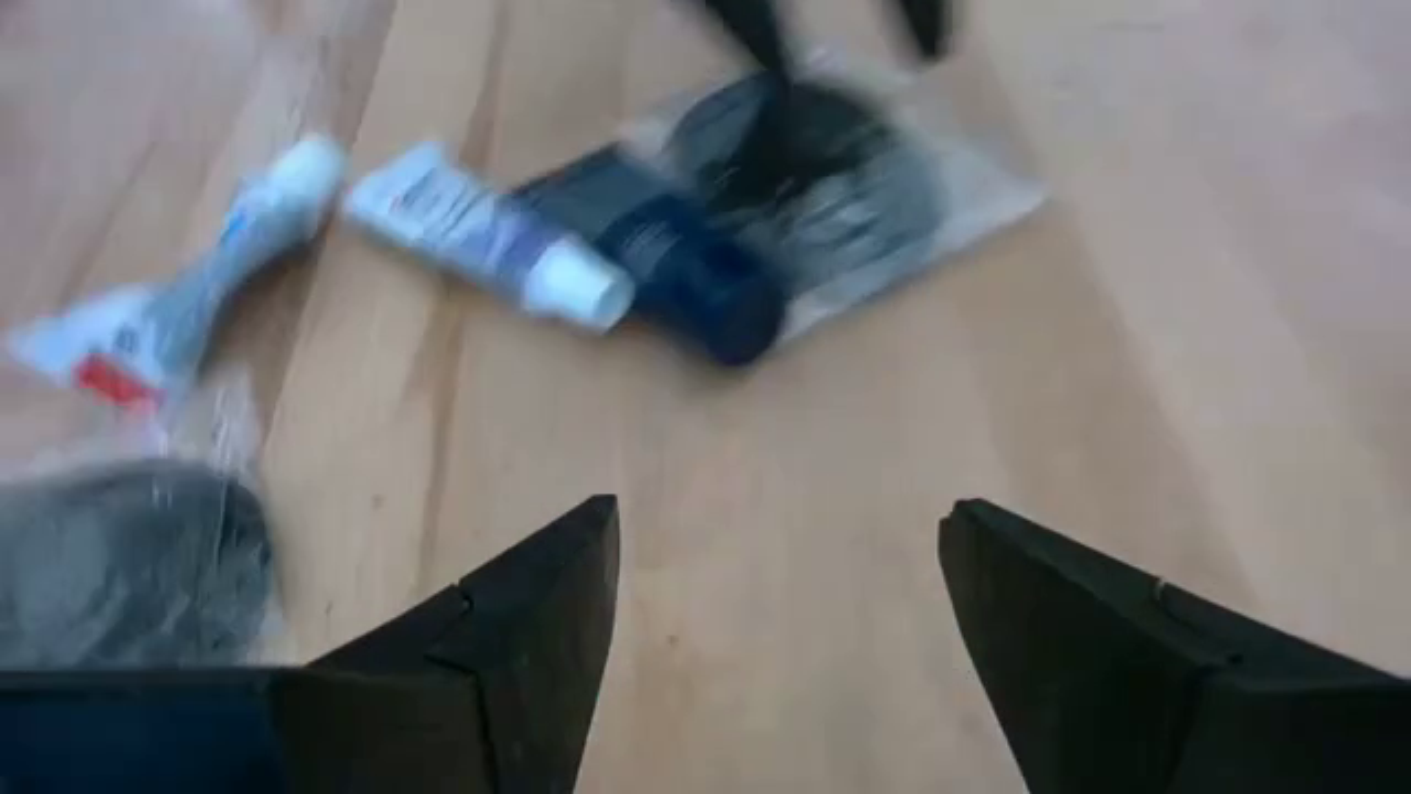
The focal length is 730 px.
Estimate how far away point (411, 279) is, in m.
0.212
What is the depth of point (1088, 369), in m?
0.194
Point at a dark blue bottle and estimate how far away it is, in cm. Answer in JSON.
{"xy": [671, 263], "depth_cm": 18.3}
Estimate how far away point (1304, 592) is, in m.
0.160
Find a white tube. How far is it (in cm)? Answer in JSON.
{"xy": [477, 221], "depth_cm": 19.9}
